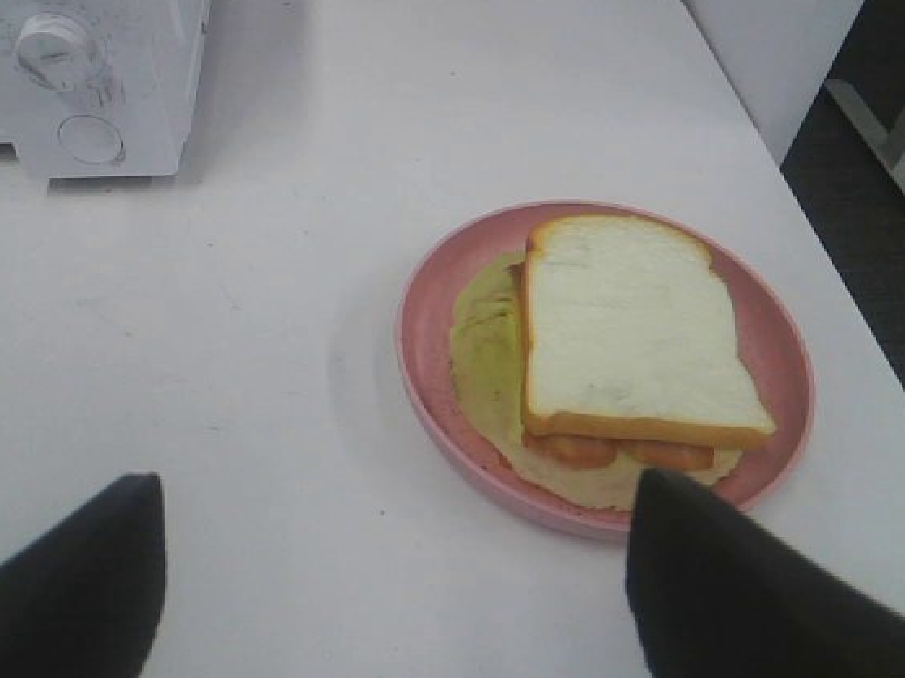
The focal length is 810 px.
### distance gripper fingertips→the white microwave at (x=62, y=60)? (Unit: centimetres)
About 38.8 centimetres

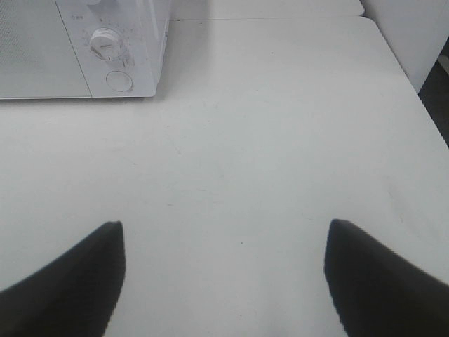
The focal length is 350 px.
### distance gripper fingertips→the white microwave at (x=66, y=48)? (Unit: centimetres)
About 42.6 centimetres

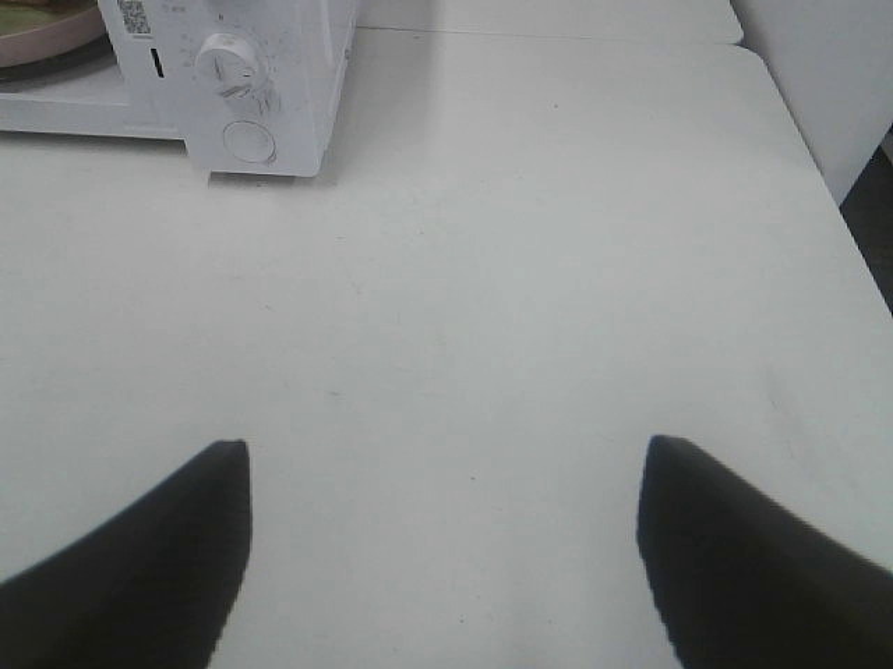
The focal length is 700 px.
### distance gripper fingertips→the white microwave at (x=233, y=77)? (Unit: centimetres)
About 38.4 centimetres

